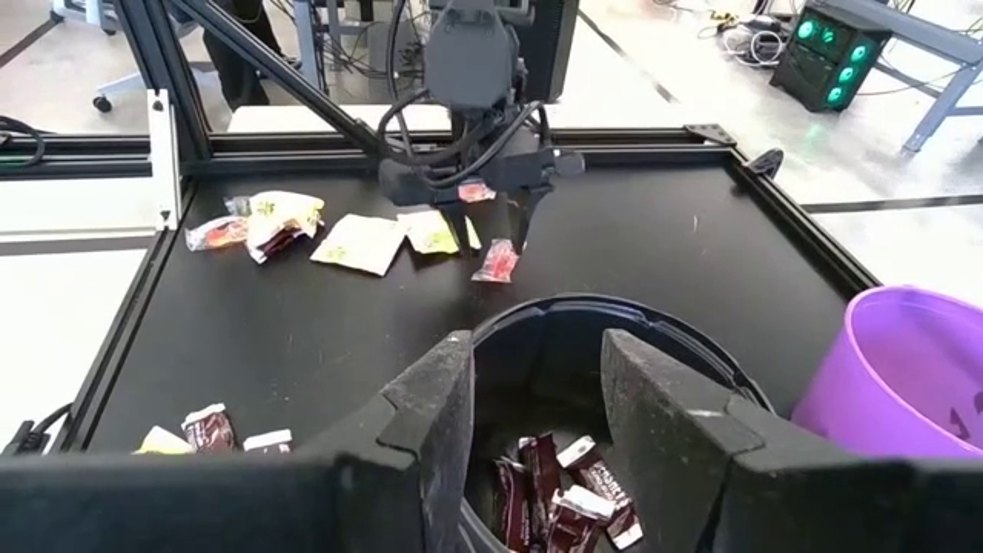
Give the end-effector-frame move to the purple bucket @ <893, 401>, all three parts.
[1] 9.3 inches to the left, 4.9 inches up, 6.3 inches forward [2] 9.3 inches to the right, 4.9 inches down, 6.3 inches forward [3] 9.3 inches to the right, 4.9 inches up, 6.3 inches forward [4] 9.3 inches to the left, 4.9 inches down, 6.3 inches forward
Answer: [2]
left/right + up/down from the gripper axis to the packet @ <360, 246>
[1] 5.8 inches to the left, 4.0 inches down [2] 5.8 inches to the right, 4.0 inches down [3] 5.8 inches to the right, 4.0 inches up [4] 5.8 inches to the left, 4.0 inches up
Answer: [1]
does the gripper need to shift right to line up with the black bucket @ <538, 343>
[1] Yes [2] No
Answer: [1]
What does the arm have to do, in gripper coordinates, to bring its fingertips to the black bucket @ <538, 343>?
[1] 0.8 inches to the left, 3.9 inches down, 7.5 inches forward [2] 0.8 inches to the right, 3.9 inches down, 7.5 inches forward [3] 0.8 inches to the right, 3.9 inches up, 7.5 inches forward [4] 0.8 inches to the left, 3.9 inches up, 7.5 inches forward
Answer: [2]
